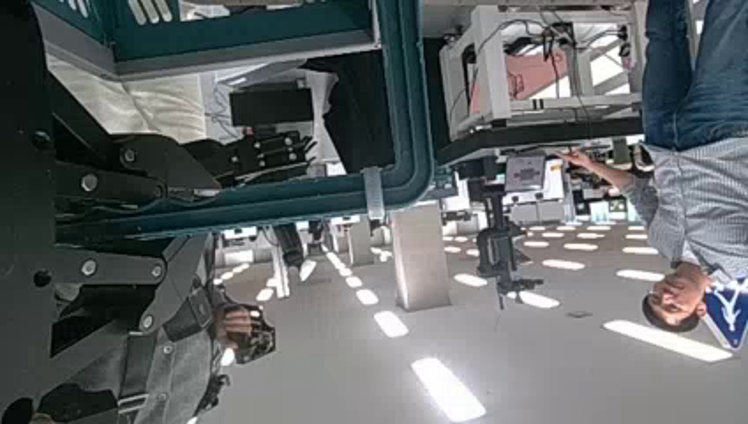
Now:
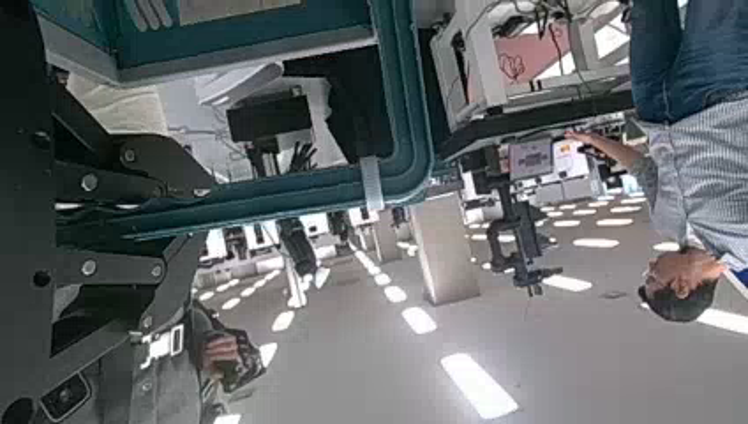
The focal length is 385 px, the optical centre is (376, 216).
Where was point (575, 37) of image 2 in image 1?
[576, 64]
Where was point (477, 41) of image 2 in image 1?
[489, 55]
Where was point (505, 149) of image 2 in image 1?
[503, 161]
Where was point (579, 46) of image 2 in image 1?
[577, 73]
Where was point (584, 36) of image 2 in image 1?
[582, 63]
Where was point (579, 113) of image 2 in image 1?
[577, 135]
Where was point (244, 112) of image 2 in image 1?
[246, 97]
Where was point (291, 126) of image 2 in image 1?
[293, 116]
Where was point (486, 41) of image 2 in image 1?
[497, 56]
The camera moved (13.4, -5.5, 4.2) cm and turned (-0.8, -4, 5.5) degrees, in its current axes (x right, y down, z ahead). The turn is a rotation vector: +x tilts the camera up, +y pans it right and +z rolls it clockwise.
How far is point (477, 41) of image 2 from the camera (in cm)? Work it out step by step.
Same point in image 1: (489, 55)
Lens distortion: small
With the camera's turn undone = (489, 55) rotated by (0.8, 4, -5.5) degrees = (503, 33)
Shift in x = 503 − 477 = 26 px
Pixels from centre = 503 − 376 = 127 px
Depth = (focal length × move right − pixels from centre × move ahead) / shift = (385 × 13.4 − 127 × 4.2) / 26 = (5159 − 533.4) / 26 = 4625.6 / 26 = 177.9 cm
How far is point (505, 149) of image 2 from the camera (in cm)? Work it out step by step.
Same point in image 1: (503, 161)
Lens distortion: small
With the camera's turn undone = (503, 161) rotated by (0.8, 4, -5.5) degrees = (527, 140)
Shift in x = 527 − 505 = 22 px
Pixels from centre = 527 − 376 = 151 px
Depth = (focal length × move right − pixels from centre × move ahead) / shift = (385 × 13.4 − 151 × 4.2) / 22 = (5159 − 634.2) / 22 = 4524.8 / 22 = 205.7 cm
